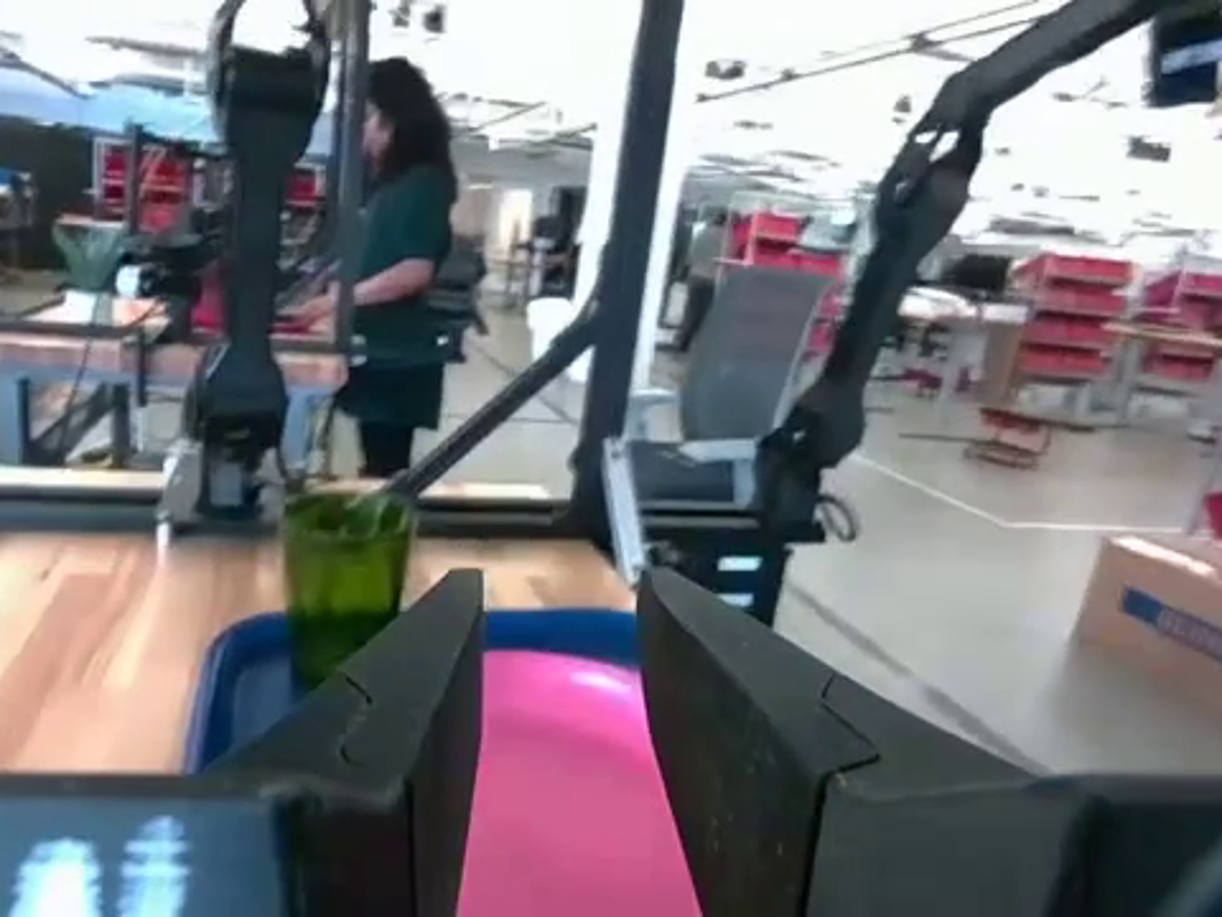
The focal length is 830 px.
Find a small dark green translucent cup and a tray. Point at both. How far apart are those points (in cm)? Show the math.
Small dark green translucent cup: pixel (350, 531), depth ≈ 54.8 cm
Tray: pixel (248, 691), depth ≈ 52.6 cm
Difference in the image plane ≈ 11.8 cm
Depth difference = 54.8 - 52.6 = 2.2 cm
Straight-line distance = √(difference in the image plane² + depth difference²) = √(11.8² + 2.2²) = 12.0 cm
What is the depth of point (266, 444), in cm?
76.5
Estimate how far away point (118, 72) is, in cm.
458.3
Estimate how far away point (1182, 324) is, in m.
4.830
